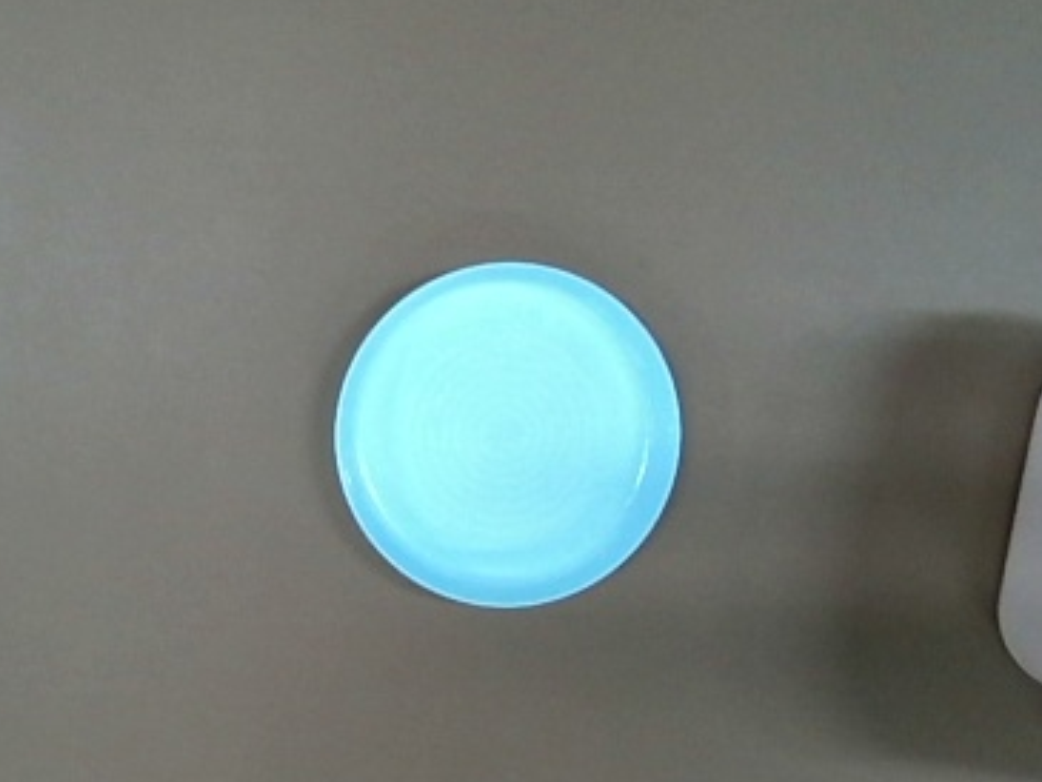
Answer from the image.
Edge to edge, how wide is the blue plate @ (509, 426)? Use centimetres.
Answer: I'd estimate 18.6 centimetres.
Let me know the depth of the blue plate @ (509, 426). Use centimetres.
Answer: Its depth is about 60.9 centimetres.
